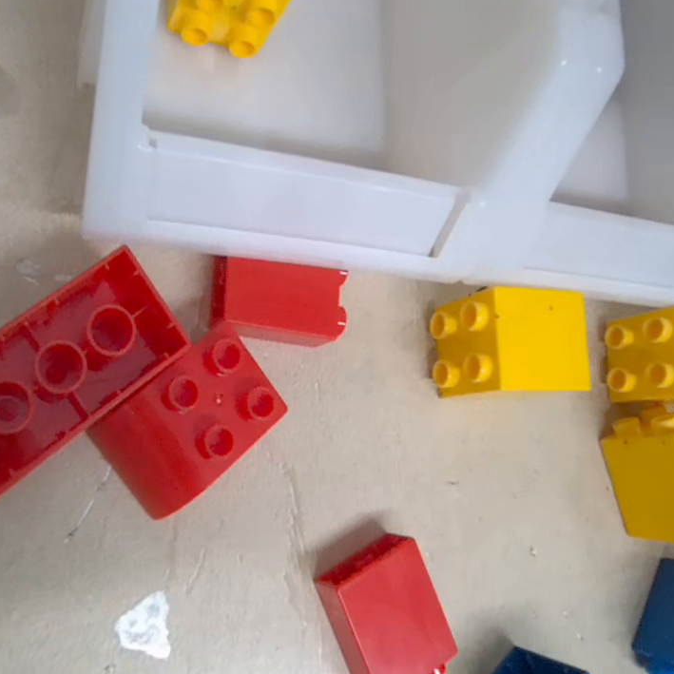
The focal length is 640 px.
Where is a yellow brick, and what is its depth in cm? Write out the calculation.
Position in the image: (509, 335)
Endpoints: (435, 343), (587, 337)
Apparent size = sqrt((587 - 435)^2 + (343 - 337)^2) = 152 px
Real size ≈ 4.9 cm
Distance from the camera = focal length * real size / apparent size = 640 * 4.9 / 152 = 20.6 cm
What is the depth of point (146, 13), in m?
0.134
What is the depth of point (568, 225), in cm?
20.0
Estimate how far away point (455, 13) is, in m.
0.196
